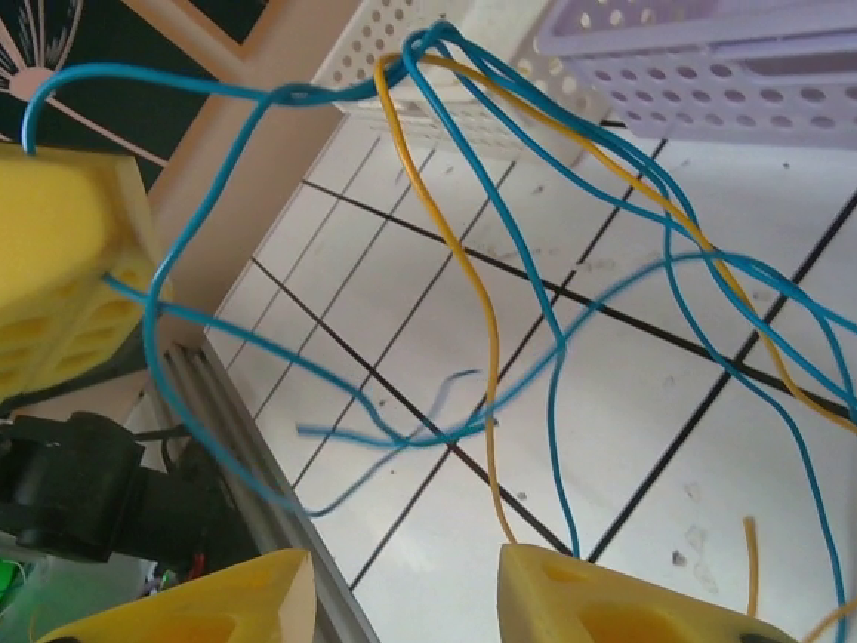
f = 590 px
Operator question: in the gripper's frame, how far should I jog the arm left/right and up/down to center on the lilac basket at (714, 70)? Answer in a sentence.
You'd move 0.12 m right and 0.07 m up.
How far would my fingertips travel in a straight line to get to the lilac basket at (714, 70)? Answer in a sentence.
The lilac basket is 0.23 m away.
